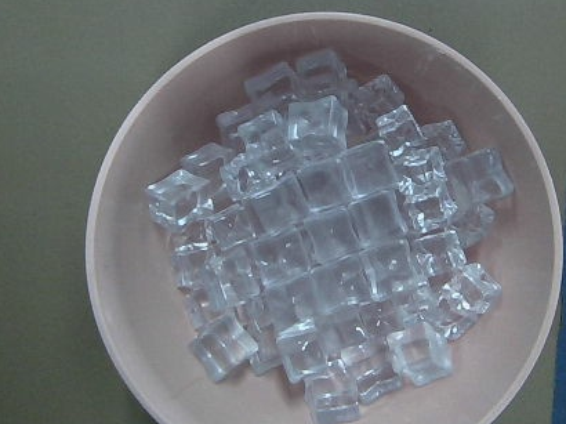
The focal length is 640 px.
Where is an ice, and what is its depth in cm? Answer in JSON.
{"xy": [222, 345], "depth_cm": 32.0}
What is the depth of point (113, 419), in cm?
36.5
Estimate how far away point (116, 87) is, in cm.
37.1
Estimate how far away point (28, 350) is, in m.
0.367
